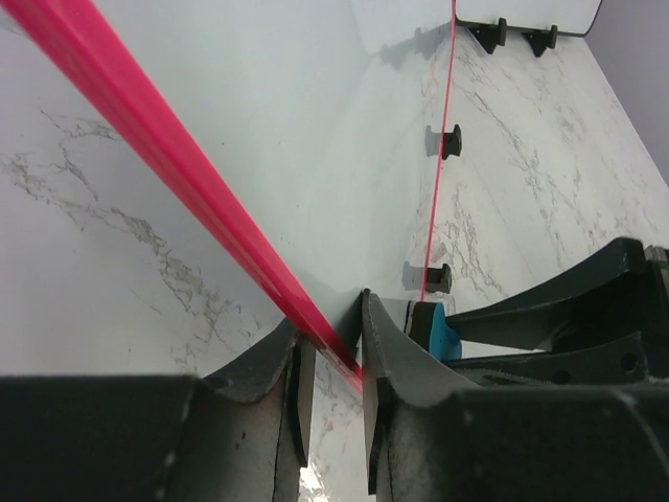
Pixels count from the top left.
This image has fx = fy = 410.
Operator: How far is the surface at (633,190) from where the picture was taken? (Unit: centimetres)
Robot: about 64.6 centimeters
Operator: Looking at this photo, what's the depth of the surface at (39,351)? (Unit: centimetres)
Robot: about 19.4 centimeters
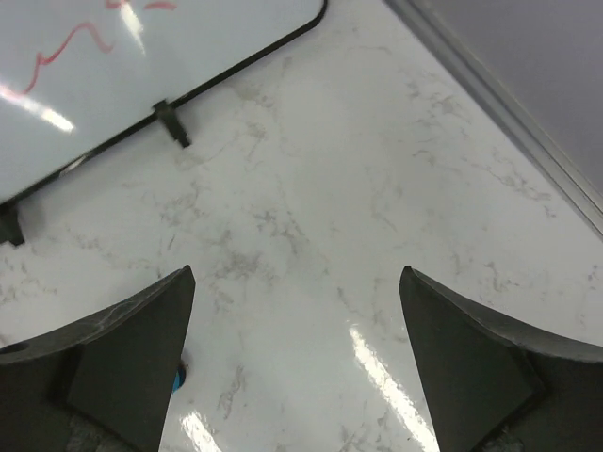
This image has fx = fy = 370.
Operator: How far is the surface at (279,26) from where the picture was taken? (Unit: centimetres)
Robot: about 30.6 centimeters
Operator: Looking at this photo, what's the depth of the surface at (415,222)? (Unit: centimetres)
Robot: about 30.6 centimeters
